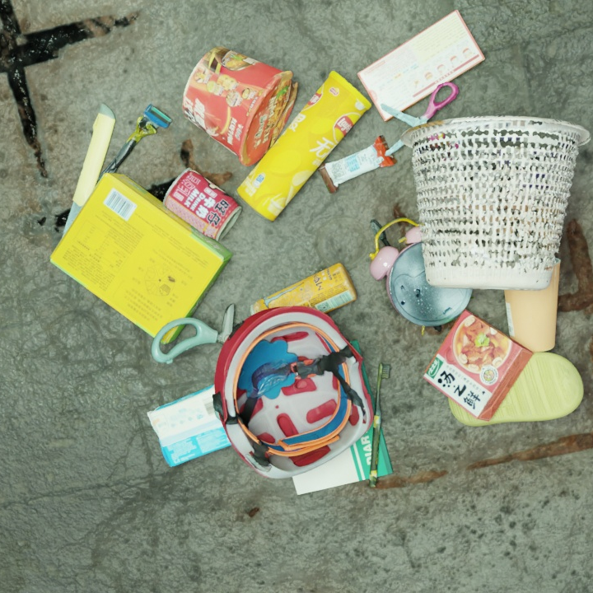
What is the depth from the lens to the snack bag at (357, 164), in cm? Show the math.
Edges: (323, 180), (387, 147)
Real size across the view ≈ 10.0 cm
Apparent size = √((387 − 323)² + (180 − 147)²) = 72 px
Focal length ≈ 760 px
Depth = focal length × real size / apparent size = 760 × 10.0 / 72 = 105.6 cm
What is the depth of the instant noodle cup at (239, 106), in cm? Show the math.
Edges: (196, 64), (281, 131)
Real size across the view ≈ 14.6 cm
Apparent size = √((281 − 196)² + (131 − 64)²) = 108 px
Depth = focal length × real size / apparent size = 760 × 14.6 / 108 = 102.7 cm
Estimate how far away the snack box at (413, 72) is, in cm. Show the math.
Edges: (370, 97), (471, 32)
Real size across the view ≈ 16.3 cm
Apparent size = √((471 − 370)² + (97 − 32)²) = 120 px
Depth = focal length × real size / apparent size = 760 × 16.3 / 120 = 103.2 cm
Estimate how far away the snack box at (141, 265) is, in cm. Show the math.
Edges: (78, 213), (199, 300)
Real size across the view ≈ 21.5 cm
Apparent size = √((199 − 78)² + (300 − 213)²) = 149 px
Depth = focal length × real size / apparent size = 760 × 21.5 / 149 = 109.7 cm
